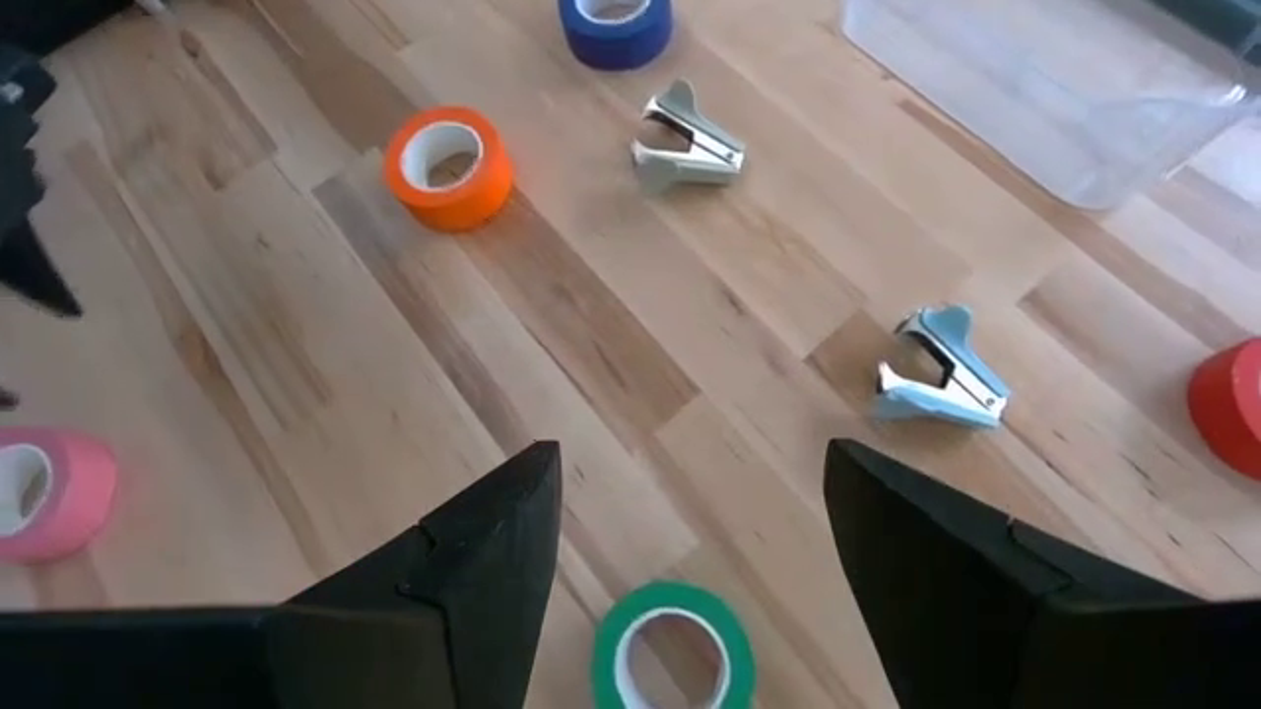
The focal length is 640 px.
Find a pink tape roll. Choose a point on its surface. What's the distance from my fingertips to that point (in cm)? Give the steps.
Where the fingertips would meet: at (705, 465), depth ~ 10.9 cm
Pink tape roll: at (60, 469), depth ~ 29.0 cm
Ahead = object depth - fingertip depth = 29.0 - 10.9 = 18.1 cm
Right of the fingertips ~ -27.9 cm
Down from the fingertips ~ 3.3 cm
Total distance = sqrt(ahead**2 + right**2 + down**2) = sqrt(18.1**2 + (-27.9)**2 + 3.3**2) = 33.4 cm
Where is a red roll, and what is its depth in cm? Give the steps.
Location: (1224, 392)
Opposite edges: (1224, 351), (1224, 461)
Size in the image = 461 - 351 = 110 px
Actual size ~ 4.5 cm
Distance = focal length * actual size / size in the image = 640 * 4.5 / 110 = 26.2 cm
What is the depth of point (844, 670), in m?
0.250
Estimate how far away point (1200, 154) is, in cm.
30.7
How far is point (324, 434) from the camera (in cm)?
30.7
